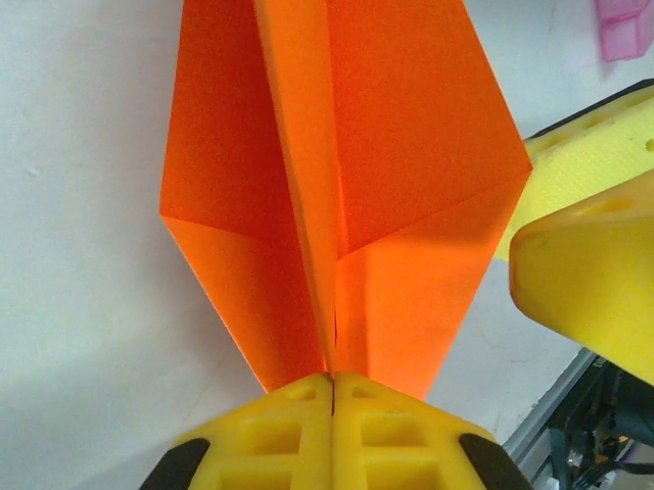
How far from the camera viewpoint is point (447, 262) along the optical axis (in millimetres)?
100

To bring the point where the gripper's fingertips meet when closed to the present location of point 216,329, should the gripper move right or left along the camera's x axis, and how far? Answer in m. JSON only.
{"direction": "left", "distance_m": 0.033}

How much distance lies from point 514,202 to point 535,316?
0.119 feet

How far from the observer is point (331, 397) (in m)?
0.077

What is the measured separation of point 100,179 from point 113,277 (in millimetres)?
23

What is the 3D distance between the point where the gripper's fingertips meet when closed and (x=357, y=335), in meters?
0.016

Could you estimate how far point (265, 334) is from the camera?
4.01 inches

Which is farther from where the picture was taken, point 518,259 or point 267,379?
point 267,379

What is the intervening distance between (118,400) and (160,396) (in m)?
0.010

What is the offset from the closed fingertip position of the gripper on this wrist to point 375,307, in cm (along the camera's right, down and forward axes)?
(1.0, -1.9, 0.7)

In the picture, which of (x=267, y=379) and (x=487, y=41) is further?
(x=487, y=41)

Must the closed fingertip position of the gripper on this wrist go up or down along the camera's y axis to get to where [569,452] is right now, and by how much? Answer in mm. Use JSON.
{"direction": "down", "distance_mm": 117}

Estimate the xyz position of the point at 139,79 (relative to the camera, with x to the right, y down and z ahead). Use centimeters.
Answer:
(-4.5, -3.9, 9.5)

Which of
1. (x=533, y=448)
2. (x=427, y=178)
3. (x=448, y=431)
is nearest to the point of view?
(x=448, y=431)

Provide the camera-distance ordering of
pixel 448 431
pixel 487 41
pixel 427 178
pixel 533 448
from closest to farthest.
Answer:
pixel 448 431 → pixel 427 178 → pixel 487 41 → pixel 533 448

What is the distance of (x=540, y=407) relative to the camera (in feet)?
0.872

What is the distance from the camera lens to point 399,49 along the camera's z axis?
0.089 m

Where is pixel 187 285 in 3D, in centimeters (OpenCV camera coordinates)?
(-3.7, 1.1, 10.7)

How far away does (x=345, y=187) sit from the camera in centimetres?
9.2

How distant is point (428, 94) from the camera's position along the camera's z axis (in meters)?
0.090

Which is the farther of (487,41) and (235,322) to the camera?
(487,41)

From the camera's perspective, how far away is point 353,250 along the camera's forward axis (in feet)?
0.310

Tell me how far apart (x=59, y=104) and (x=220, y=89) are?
34mm

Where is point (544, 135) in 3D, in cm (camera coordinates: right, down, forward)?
(6.0, -3.0, 11.0)

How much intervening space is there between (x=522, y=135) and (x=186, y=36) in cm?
18.7

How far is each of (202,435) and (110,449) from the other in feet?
0.166

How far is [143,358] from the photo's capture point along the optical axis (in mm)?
101
